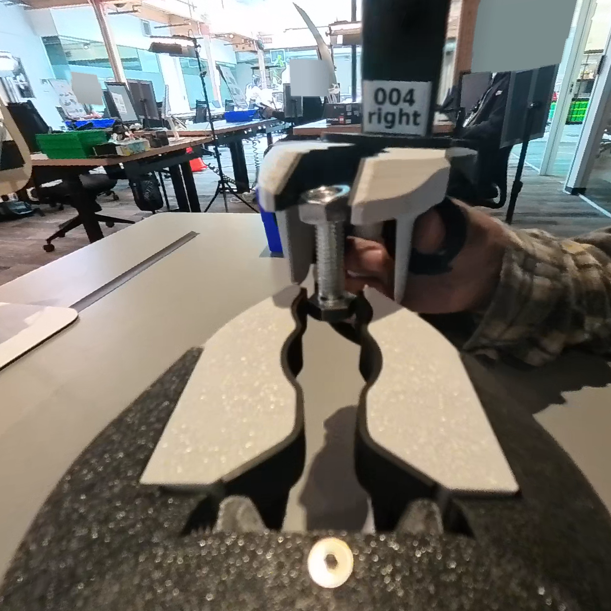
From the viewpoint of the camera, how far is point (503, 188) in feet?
6.19

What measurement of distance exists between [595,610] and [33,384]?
16.54 inches

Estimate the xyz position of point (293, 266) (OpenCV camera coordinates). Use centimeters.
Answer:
(-0.4, -1.7, 16.0)

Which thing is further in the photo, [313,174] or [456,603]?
[313,174]

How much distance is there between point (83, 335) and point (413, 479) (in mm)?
440

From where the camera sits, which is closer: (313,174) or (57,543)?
(57,543)

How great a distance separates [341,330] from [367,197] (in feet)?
0.47

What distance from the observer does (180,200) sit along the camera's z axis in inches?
133.00

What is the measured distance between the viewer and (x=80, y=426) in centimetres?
29.6

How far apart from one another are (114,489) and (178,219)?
83.1 cm

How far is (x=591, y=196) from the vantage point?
341.3cm

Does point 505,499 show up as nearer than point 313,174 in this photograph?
Yes

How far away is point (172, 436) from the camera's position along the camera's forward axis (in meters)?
0.07

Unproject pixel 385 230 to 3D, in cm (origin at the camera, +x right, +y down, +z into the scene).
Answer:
(4.6, -4.2, 19.5)

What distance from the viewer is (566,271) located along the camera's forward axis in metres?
0.23

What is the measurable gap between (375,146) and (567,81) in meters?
5.31

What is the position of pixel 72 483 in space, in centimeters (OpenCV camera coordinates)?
(-4.0, 3.1, 6.5)

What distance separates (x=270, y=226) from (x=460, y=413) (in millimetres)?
535

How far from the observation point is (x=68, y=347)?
1.312 ft

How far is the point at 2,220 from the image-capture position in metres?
3.90

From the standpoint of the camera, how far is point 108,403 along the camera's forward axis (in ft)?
1.04
